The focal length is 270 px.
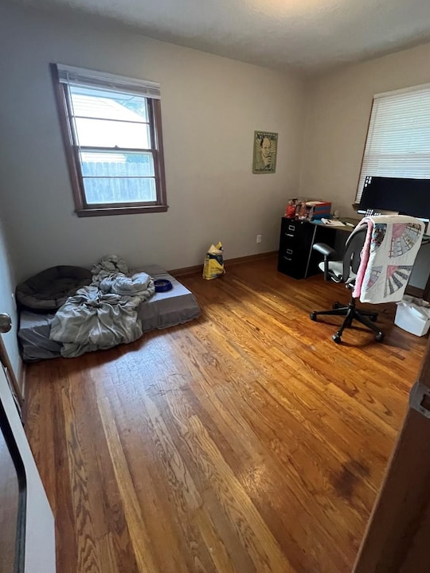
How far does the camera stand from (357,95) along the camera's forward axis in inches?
122

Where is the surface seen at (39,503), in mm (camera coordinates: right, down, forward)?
(-589, 729, 983)

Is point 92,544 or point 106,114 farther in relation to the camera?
point 106,114

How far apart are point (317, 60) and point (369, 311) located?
2.94 m

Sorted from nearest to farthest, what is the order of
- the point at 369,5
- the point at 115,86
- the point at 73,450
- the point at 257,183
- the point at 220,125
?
1. the point at 73,450
2. the point at 369,5
3. the point at 115,86
4. the point at 220,125
5. the point at 257,183

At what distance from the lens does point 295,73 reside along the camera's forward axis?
338 centimetres

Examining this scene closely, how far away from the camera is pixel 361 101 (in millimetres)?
3069

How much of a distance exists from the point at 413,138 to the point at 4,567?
160 inches

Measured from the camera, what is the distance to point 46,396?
1.78 m

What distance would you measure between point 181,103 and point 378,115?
91.3 inches

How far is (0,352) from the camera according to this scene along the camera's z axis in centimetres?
127

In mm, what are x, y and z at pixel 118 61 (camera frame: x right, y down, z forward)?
(-933, -2191, 2516)

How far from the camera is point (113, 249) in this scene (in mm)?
3104

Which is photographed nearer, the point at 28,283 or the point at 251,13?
the point at 251,13

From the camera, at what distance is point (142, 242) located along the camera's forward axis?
3239 millimetres

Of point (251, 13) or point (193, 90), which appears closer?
point (251, 13)

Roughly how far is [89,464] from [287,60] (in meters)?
4.15

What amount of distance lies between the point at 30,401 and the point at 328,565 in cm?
174

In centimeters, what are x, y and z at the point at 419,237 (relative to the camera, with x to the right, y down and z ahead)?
(147, -36, 183)

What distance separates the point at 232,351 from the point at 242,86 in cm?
317

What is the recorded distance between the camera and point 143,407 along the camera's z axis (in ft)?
5.54

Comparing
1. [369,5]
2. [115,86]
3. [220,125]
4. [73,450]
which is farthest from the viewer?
[220,125]

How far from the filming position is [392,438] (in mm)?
1449
